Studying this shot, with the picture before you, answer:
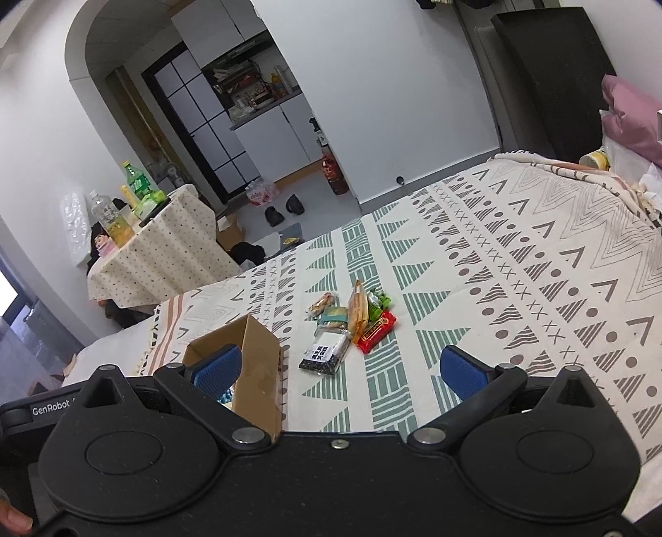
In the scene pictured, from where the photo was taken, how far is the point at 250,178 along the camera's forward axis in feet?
10.847

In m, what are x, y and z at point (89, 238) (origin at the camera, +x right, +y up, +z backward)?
(-1.519, 0.204, -1.416)

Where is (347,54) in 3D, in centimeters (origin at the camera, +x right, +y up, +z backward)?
(4.1, 106.8, -124.0)

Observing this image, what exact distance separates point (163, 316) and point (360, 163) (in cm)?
124.5

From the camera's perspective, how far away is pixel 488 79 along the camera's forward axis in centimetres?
126.2

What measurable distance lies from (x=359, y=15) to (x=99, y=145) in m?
1.631

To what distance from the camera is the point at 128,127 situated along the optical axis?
2575 mm

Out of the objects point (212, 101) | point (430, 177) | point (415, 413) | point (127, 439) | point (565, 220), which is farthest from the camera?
point (212, 101)

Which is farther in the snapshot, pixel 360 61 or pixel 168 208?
pixel 360 61

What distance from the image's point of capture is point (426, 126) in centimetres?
148.7

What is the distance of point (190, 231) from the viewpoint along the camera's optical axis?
1.021m

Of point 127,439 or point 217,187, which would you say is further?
point 217,187

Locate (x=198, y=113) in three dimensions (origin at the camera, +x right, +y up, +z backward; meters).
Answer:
(-1.539, 1.731, -2.802)

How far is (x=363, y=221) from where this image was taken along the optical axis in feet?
2.427

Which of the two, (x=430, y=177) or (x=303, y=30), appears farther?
(x=430, y=177)

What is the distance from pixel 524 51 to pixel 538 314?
602 millimetres

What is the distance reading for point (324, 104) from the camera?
1397 millimetres

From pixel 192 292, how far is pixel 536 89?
111.0 cm

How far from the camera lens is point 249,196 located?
268.7 cm

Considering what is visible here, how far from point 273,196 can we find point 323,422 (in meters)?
2.546

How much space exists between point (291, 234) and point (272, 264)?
47.67 inches

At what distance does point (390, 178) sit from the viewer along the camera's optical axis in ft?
5.470

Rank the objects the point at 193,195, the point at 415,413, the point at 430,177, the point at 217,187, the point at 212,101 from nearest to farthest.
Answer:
the point at 415,413 → the point at 193,195 → the point at 430,177 → the point at 212,101 → the point at 217,187
